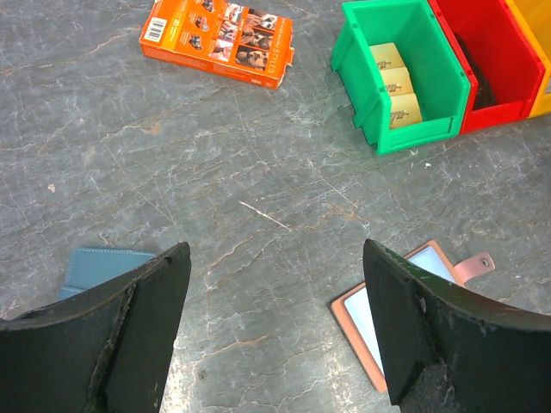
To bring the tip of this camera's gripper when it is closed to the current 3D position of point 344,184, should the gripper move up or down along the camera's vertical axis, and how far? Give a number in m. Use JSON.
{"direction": "up", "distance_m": 0.048}

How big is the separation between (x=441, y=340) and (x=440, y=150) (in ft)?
1.429

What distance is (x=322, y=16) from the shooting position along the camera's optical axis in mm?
494

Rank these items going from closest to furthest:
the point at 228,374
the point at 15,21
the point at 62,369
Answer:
the point at 62,369, the point at 228,374, the point at 15,21

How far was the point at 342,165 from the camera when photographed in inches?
16.79

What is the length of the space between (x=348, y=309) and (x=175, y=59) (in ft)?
1.202

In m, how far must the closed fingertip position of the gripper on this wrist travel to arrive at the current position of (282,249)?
0.235

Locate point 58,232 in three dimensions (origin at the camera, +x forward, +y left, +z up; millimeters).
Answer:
(348, 231, -26)

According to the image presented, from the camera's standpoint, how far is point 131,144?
1.275ft

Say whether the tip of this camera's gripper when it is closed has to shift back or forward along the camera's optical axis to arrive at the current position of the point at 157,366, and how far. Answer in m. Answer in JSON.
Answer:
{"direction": "back", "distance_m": 0.041}

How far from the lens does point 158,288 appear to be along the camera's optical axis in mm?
109

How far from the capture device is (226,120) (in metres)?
0.418

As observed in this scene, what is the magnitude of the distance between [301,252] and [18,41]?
42.4cm

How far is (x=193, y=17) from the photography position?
0.426 metres

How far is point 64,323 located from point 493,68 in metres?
0.590

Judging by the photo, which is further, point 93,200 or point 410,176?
point 410,176

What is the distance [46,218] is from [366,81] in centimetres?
38.8

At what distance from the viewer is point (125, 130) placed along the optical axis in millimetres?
393

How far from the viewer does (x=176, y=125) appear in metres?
0.405

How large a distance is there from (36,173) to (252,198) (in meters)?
0.236

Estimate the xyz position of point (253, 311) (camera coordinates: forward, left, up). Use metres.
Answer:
(0.357, 0.029, -0.110)

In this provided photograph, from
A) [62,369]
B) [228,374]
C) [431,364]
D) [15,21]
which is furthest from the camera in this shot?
[15,21]

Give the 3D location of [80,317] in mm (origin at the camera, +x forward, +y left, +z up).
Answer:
(69, 42, -23)

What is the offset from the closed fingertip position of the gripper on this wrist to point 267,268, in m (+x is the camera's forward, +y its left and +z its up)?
(0.224, 0.013, -0.048)

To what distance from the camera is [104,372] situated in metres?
0.076

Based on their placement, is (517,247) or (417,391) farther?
(517,247)
